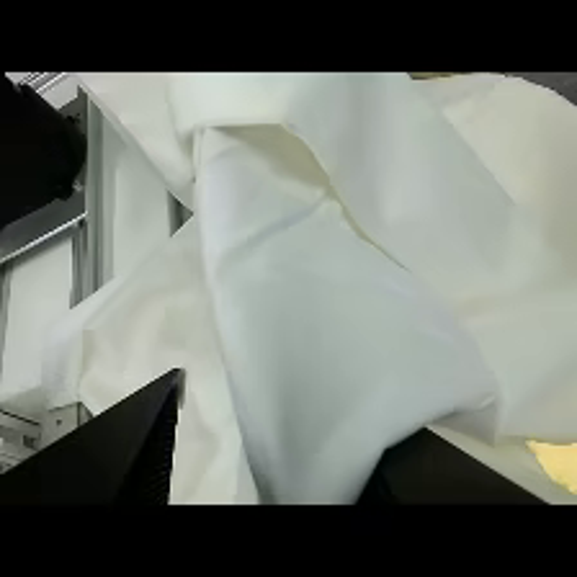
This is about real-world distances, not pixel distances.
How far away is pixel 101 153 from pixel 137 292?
0.240 metres

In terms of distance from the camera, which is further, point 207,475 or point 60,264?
point 60,264

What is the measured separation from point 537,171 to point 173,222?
295 mm

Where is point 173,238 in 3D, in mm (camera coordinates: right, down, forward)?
(-62, -67, 479)

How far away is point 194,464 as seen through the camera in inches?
15.32

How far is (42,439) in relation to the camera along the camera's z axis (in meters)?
0.473

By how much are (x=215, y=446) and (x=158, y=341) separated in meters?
0.103

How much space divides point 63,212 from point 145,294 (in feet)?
0.622

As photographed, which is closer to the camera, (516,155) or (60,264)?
(516,155)

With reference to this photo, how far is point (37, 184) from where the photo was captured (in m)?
0.593

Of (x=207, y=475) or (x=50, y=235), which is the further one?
(x=50, y=235)

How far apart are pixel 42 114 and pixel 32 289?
17.2cm

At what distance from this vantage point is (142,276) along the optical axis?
47.4 centimetres

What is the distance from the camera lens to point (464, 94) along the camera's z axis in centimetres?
40.2

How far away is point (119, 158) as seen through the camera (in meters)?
0.614

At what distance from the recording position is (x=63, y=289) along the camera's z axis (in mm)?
557

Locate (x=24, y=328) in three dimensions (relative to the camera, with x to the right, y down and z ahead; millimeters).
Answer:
(-216, 8, 565)

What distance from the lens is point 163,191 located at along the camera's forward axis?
55.3cm

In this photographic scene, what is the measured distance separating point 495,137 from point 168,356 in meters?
0.267

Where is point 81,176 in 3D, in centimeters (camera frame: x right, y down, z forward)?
(-17.5, -14.9, 61.1)

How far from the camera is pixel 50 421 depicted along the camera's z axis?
1.548ft
